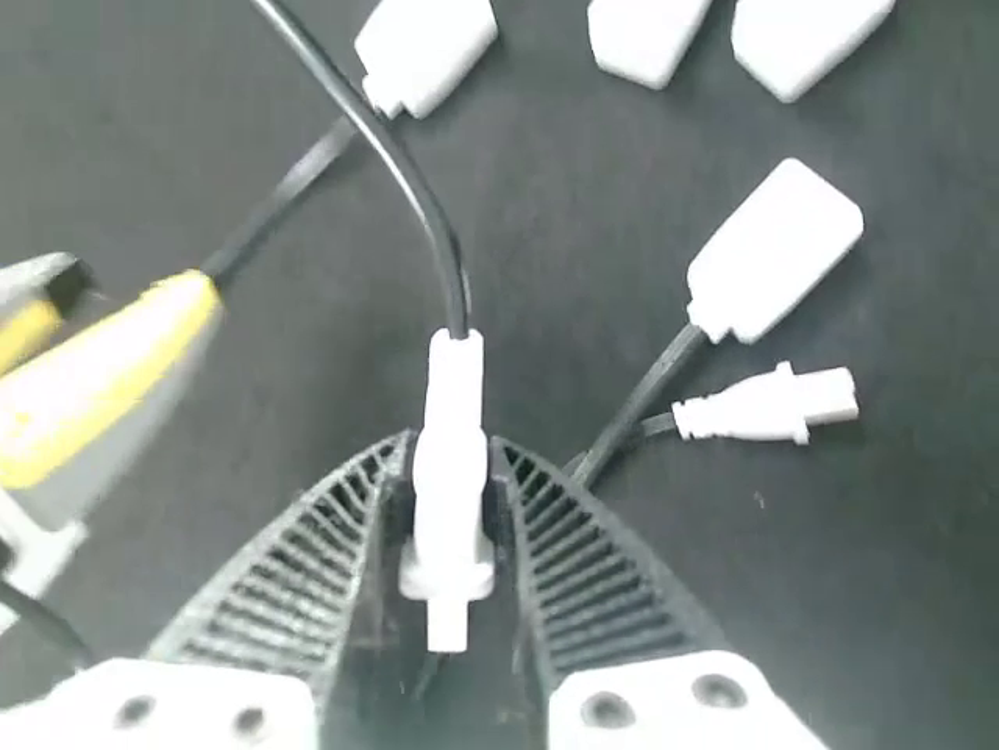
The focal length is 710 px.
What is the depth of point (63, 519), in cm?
15.8
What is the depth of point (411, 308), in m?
0.264
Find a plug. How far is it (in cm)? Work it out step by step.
Location: (775, 405)
Edges: (764, 439), (767, 373)
Size in the image = √((767 − 764)² + (439 − 373)²) = 66 px
Physical size ≈ 2.1 cm
Distance from the camera = focal length × physical size / size in the image = 710 × 2.1 / 66 = 22.6 cm
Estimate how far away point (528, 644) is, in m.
0.088
